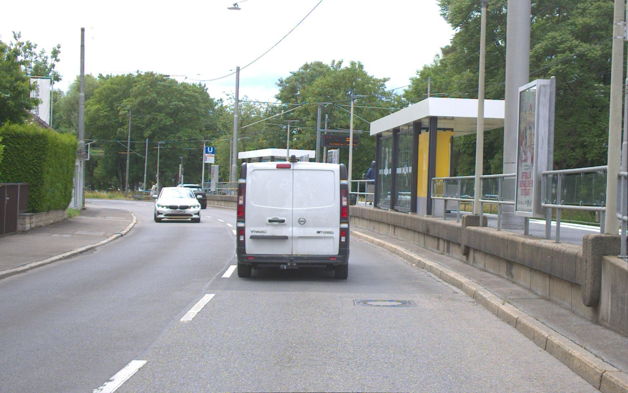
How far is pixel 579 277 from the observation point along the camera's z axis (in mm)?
11993

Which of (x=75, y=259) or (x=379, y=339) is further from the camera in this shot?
(x=75, y=259)

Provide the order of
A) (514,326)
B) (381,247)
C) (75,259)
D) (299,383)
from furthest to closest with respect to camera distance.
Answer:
1. (381,247)
2. (75,259)
3. (514,326)
4. (299,383)

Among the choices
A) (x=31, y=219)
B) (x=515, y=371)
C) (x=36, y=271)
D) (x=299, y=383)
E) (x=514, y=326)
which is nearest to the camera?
(x=299, y=383)

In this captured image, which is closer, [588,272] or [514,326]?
[588,272]

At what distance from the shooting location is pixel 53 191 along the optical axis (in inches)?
1304

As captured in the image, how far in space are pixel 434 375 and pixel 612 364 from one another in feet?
4.69

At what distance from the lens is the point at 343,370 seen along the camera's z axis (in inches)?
368

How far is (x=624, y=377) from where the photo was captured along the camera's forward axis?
27.7ft

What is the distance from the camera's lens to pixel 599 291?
11.2m

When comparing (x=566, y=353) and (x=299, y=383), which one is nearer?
(x=299, y=383)

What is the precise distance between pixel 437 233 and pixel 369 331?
42.2 feet

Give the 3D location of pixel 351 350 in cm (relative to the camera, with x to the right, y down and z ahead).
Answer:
(38, 148, 1055)

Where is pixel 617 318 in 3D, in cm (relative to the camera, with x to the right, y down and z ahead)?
(294, 120, 1079)

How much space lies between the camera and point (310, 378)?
8943 millimetres

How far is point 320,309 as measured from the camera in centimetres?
1404

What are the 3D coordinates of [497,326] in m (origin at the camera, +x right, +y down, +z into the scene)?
(2.07, 1.48, 12.47)

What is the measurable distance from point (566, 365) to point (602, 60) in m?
58.5

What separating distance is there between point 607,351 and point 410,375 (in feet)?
5.98

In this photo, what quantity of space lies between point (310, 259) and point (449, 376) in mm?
8356

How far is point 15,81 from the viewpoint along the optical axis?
38992 millimetres

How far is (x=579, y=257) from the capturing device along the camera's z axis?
12.2 m

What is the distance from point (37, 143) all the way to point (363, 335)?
75.8 ft
